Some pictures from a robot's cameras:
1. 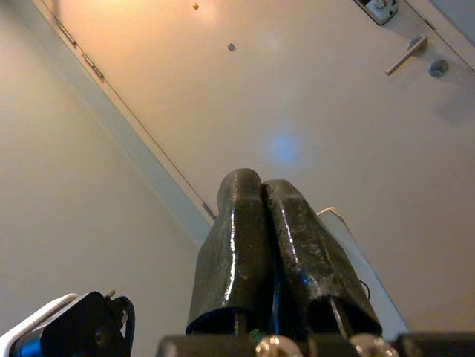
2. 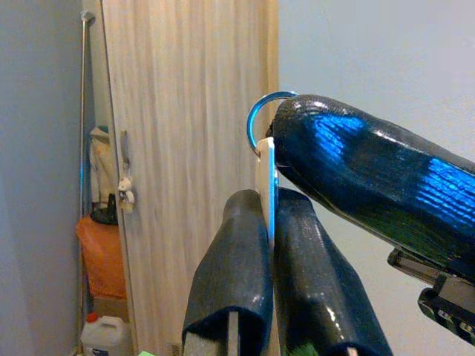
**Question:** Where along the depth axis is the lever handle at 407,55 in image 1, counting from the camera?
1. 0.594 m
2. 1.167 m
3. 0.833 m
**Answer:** 3

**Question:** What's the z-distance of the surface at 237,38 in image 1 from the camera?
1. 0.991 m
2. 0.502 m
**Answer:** 1

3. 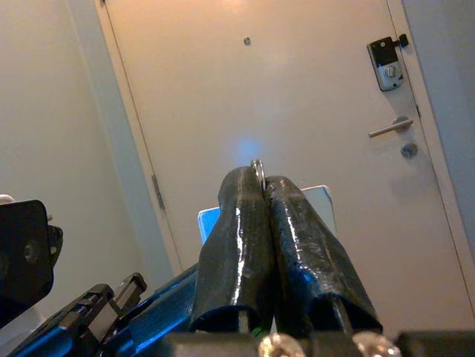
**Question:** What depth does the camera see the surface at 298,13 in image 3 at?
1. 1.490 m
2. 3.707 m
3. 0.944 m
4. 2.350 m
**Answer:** 3

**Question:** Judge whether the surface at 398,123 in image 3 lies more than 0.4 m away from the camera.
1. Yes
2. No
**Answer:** 1

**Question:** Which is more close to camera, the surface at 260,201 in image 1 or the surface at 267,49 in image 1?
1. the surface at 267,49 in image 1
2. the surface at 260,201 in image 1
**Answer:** 2

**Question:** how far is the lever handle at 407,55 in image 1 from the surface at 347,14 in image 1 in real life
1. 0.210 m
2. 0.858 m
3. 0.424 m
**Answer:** 1

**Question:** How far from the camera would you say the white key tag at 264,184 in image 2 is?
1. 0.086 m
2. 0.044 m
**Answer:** 1

